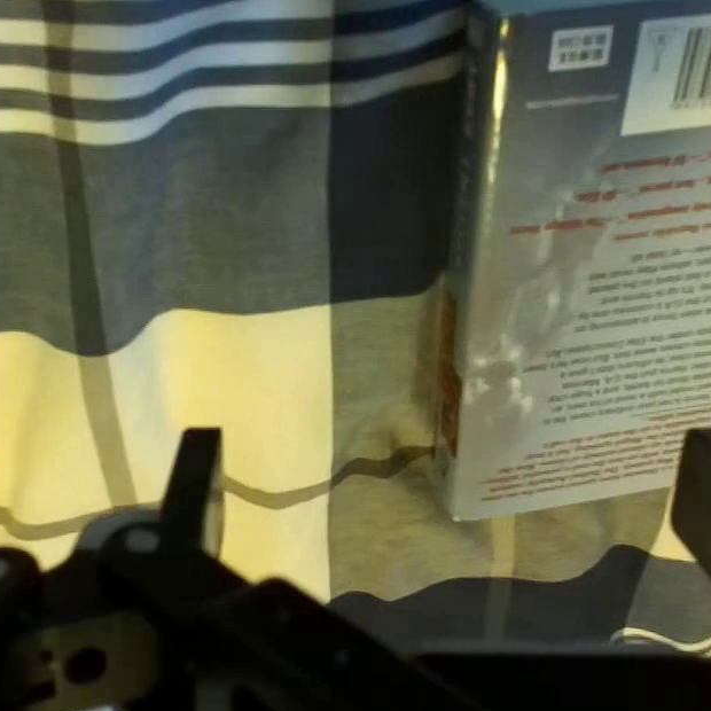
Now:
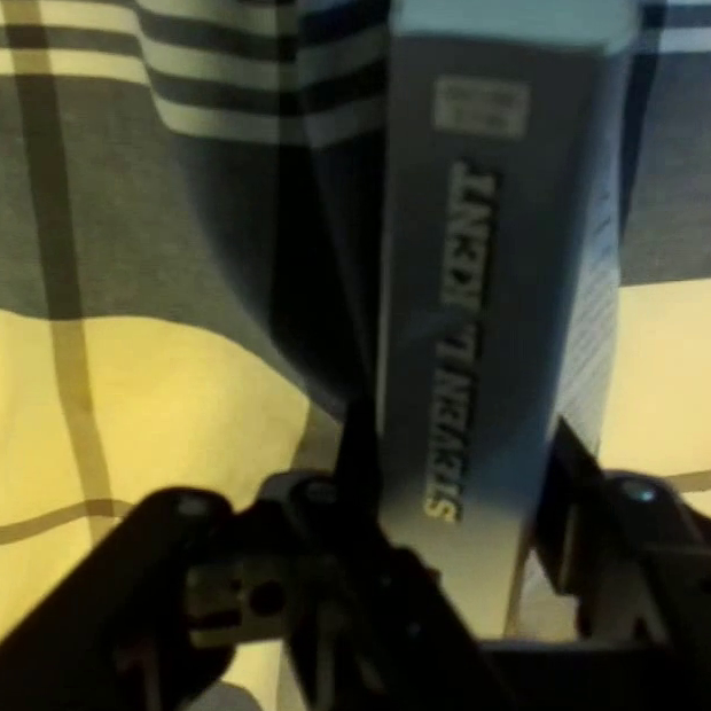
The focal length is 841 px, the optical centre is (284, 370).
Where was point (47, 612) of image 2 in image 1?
on the gripper
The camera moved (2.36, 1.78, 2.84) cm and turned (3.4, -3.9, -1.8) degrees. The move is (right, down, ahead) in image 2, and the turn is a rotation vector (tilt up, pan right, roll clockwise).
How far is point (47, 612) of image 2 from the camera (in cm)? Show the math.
Same point in image 1: it moves with the camera, so can't triangulate
Estimated depth: about 9.9 cm
